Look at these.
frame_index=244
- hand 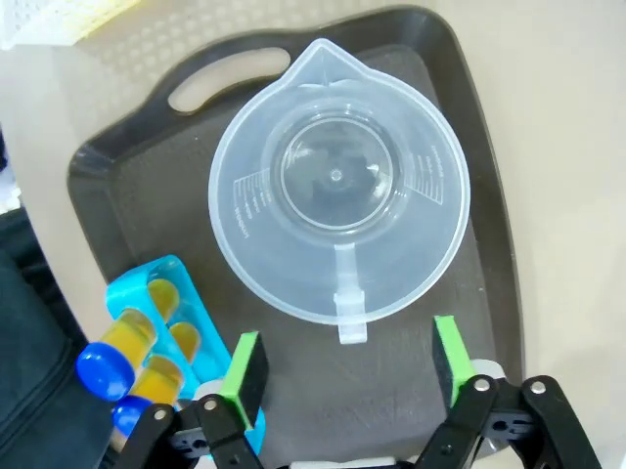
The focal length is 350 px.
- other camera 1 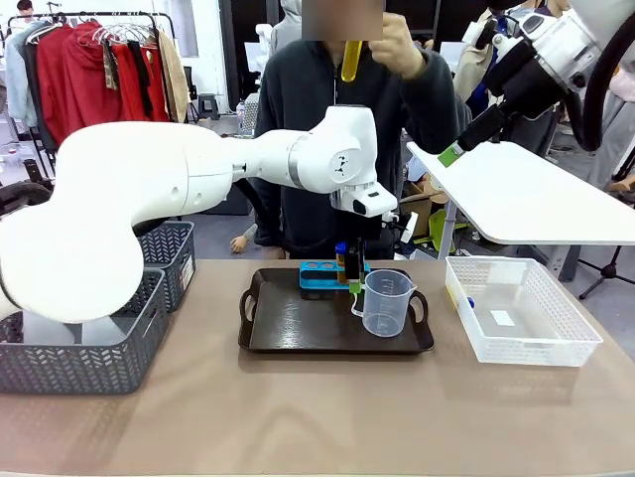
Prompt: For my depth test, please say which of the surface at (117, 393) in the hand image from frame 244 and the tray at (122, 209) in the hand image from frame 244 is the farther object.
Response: The tray at (122, 209) in the hand image from frame 244 is further.

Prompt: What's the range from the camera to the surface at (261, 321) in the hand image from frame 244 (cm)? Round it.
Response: I'd estimate 27 cm.

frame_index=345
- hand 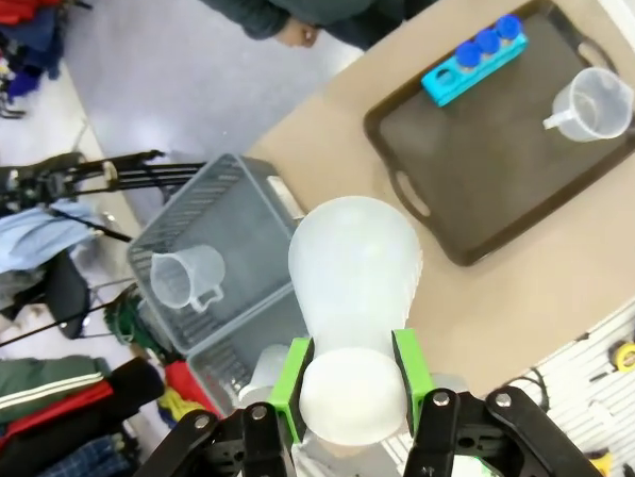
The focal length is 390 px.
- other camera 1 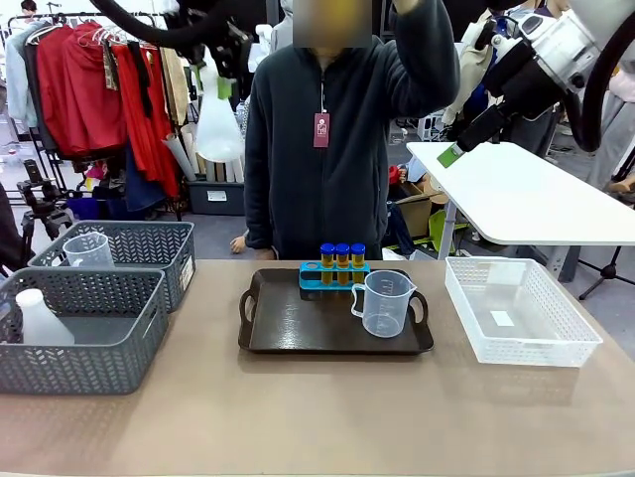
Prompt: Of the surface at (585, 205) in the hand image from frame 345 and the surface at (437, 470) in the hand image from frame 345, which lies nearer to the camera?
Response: Should be the surface at (437, 470) in the hand image from frame 345.

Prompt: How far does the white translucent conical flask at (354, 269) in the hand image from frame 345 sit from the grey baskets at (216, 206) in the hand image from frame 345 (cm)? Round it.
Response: About 58 cm apart.

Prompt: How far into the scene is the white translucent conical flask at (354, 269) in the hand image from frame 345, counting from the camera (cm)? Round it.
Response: Its depth is about 17 cm.

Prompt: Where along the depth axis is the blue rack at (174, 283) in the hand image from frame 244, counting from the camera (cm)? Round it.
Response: Approximately 24 cm.

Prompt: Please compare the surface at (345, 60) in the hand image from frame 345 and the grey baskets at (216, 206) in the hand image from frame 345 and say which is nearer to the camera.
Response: The grey baskets at (216, 206) in the hand image from frame 345 is in front.

